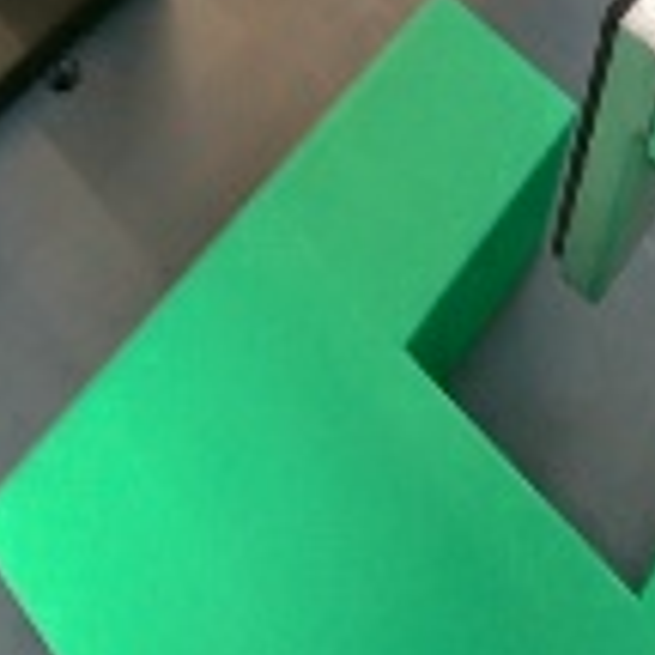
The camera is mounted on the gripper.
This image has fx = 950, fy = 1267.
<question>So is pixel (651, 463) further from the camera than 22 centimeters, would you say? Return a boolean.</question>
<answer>False</answer>
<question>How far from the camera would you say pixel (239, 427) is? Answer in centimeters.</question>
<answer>13.3 centimeters.</answer>
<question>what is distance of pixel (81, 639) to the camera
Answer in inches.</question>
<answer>4.8 inches.</answer>
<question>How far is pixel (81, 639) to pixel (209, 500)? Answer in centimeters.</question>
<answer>2.1 centimeters.</answer>
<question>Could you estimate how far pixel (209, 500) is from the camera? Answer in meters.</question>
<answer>0.129 meters.</answer>
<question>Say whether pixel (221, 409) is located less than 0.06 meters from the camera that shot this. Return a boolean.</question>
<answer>False</answer>
